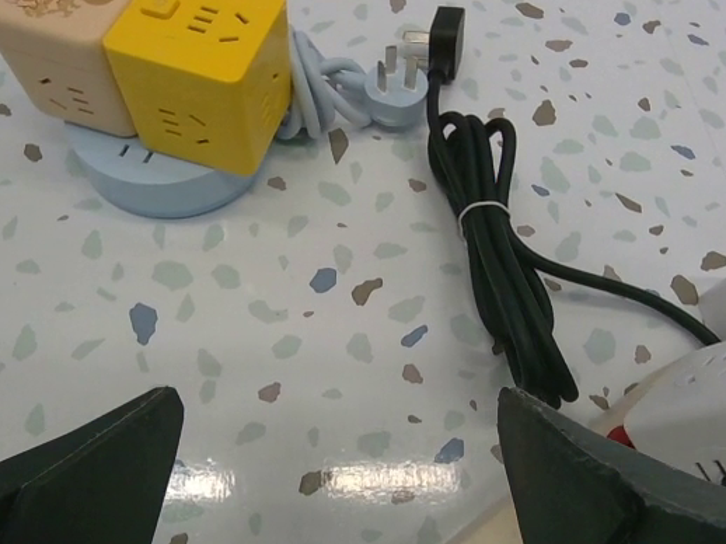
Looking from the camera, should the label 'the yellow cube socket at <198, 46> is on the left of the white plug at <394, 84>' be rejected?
No

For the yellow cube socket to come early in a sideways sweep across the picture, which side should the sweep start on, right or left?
Left

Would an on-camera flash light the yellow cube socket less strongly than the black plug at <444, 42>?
No

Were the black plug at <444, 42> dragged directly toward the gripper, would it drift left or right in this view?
Left

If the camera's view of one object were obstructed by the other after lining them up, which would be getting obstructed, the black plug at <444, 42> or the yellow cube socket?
The black plug

